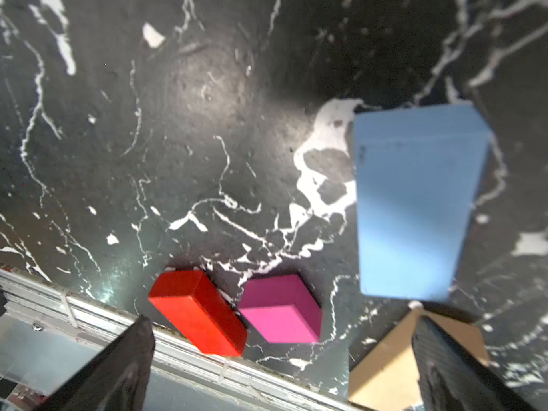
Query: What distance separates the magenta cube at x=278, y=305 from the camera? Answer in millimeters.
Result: Around 117 millimeters.
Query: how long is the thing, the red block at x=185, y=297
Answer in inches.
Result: 2.6 inches or so.
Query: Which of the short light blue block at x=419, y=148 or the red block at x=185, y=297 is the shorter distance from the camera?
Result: The closer one is the short light blue block.
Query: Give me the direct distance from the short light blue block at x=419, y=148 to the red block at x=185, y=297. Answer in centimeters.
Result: It's about 12.1 centimeters.
